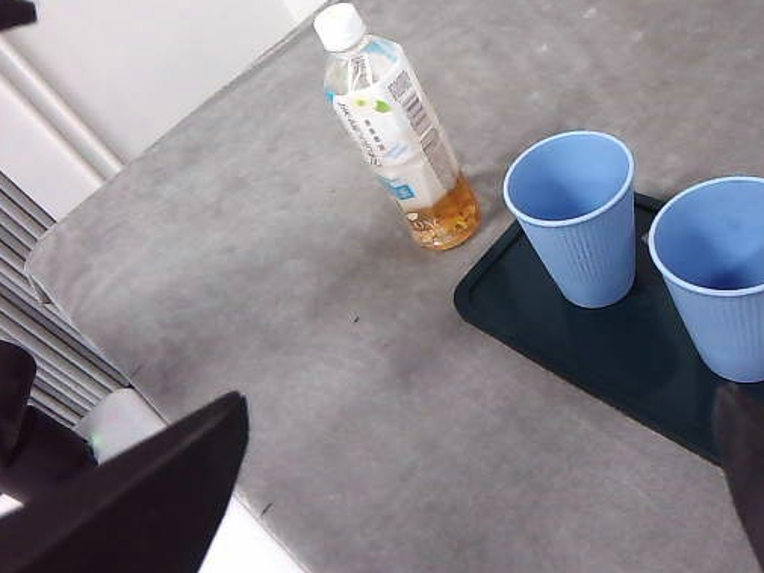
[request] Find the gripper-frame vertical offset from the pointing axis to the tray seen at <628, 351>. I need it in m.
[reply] 0.158 m down
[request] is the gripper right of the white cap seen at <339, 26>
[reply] yes
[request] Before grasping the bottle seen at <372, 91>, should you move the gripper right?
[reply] no
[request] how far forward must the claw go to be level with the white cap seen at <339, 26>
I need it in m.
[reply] 0.369 m
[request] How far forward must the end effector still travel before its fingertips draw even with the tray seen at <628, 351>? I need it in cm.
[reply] 29.5 cm
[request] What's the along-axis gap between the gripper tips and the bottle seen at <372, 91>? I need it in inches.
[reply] 14.6 in
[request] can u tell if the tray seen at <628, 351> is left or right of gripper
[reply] right
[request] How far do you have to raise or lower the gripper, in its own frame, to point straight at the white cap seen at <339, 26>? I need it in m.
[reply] 0.045 m up
